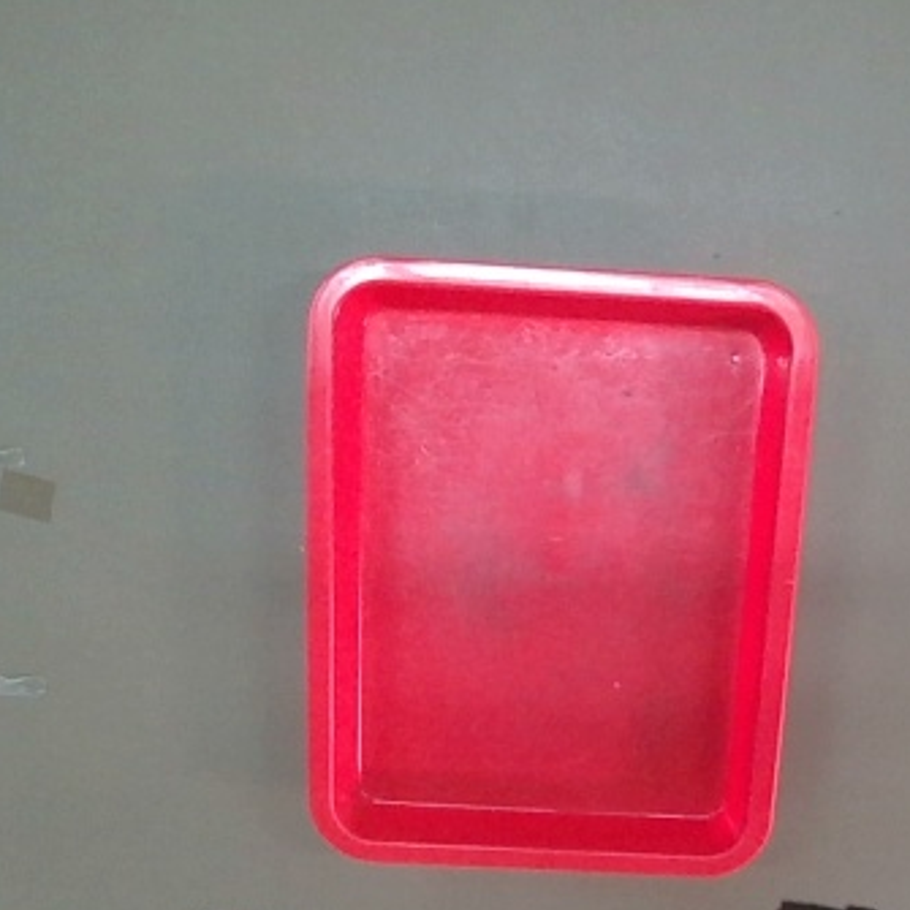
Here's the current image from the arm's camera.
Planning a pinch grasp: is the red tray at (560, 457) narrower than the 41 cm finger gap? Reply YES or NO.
YES.
